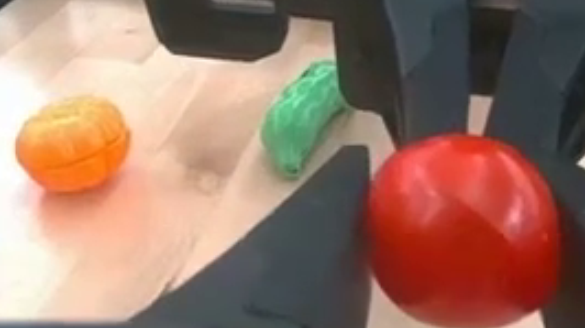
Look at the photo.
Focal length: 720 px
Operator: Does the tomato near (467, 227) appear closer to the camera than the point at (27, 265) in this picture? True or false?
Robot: True.
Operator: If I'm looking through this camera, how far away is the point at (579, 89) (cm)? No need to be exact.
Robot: Close to 12 cm.
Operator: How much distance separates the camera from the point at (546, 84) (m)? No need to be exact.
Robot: 0.12 m, roughly.
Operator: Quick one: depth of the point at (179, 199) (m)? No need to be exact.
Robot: Maybe 0.37 m.
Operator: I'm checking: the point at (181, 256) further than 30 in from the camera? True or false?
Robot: False.
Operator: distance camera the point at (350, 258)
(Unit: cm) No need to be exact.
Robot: 9 cm or so.
